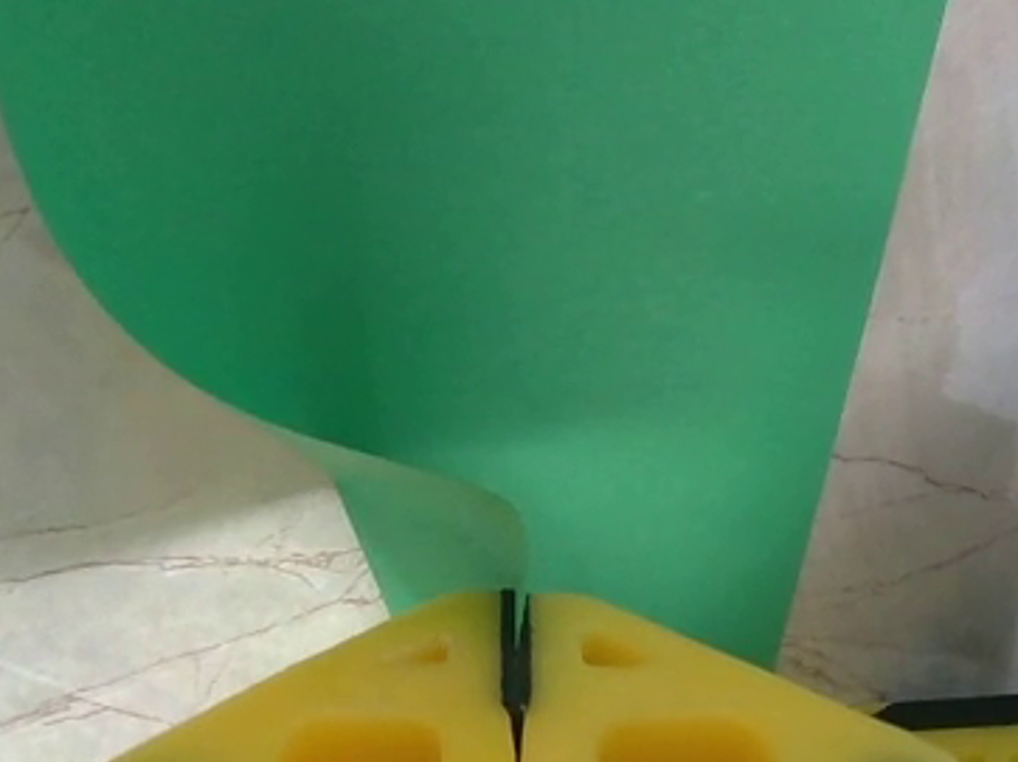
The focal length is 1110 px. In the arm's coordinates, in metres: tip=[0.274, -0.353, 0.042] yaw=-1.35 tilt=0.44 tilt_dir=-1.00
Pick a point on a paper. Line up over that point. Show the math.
Paper: at (471, 94)
Where the gripper would land: (430, 524)
Error right in the image ≈ 0.005 m
Error up in the image ≈ 0.043 m
Image right, in the arm's axes = (cos(yaw), sin(yaw)) = (cos(-1.35), sin(-1.35)) = (0.219, -0.976)
Image up, in the arm's axes = (-sin(yaw), cos(yaw)) = (0.976, 0.219)
Move = error right × image right + error up × image up = 0.005 × (0.219, -0.976) + 0.043 × (0.976, 0.219) = (0.043, 0.005) m
Target = tip + move = (0.274, -0.353) + (0.043, 0.005) = (0.317, -0.348) m
Length of the move = √(0.043² + 0.005²) = 0.043 m
Lined up before moving (within 0.02 m)? 0.043 ≥ 0.02, so no
